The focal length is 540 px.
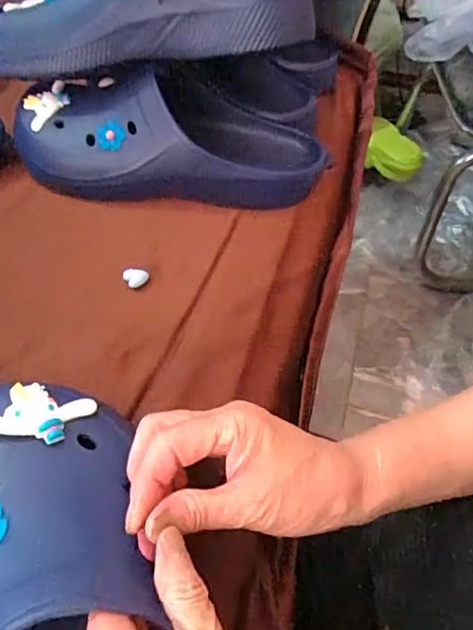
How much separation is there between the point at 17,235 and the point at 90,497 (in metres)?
0.266

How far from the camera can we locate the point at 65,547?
0.248m

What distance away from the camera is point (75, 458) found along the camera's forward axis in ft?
0.955

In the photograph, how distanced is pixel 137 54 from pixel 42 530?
0.360 metres

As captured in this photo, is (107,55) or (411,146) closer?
(107,55)

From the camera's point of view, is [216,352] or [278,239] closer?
[216,352]

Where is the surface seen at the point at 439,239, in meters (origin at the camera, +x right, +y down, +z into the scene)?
(0.497, -0.185, 1.337)

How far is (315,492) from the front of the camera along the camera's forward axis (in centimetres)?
27.2

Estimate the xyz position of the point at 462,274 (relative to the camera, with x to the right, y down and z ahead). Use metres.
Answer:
(0.524, -0.094, 1.273)

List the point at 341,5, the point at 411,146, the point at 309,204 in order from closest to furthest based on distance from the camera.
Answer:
the point at 309,204
the point at 341,5
the point at 411,146

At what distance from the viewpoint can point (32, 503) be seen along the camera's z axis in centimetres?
26.8

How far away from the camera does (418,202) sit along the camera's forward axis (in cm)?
142.4

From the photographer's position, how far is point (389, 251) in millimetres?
1291

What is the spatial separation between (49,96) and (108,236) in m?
0.145

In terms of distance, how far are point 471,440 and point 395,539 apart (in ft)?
0.268

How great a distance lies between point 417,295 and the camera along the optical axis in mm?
1258

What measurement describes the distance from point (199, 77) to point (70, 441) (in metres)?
0.363

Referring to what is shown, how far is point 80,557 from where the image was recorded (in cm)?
24.5

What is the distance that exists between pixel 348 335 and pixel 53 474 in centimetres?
95.5

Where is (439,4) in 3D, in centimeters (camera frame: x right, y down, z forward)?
(37.7, -57.7, 99.6)

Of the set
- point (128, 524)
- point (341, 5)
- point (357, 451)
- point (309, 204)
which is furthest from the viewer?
point (341, 5)

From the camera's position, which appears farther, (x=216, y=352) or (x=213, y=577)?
(x=216, y=352)

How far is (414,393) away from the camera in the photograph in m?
1.098
